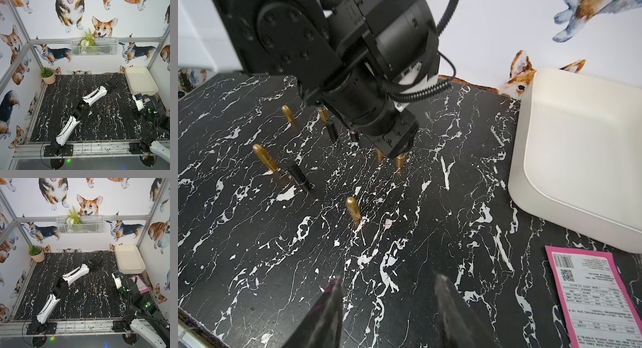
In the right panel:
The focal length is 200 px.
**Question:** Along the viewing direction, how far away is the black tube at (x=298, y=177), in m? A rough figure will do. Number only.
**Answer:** 0.35

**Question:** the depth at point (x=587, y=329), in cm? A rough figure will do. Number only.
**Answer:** 31

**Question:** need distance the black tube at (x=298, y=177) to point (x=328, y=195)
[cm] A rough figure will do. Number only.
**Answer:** 7

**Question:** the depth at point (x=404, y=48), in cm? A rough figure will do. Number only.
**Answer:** 17

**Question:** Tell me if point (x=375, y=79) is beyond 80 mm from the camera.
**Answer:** Yes

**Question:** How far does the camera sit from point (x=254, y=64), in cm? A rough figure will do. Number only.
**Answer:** 12

